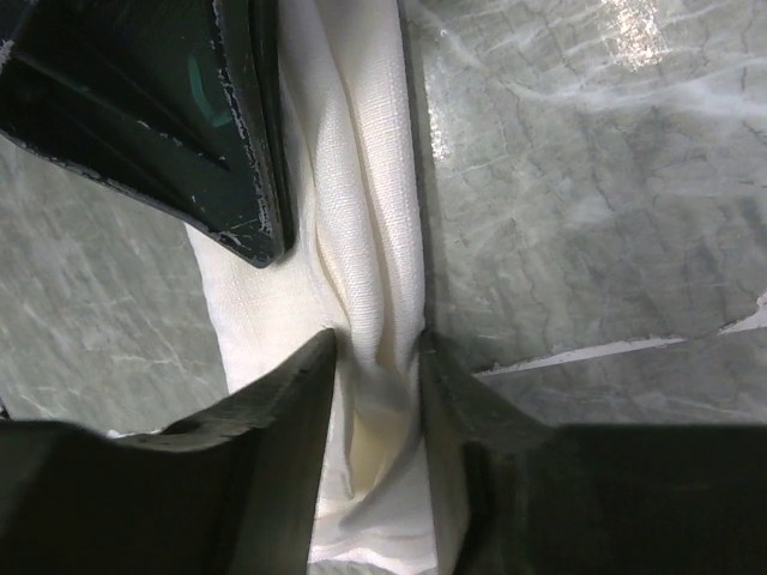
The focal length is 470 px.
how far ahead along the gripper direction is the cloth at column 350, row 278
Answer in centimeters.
0.6 centimetres

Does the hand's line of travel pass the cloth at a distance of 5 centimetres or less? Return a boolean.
true

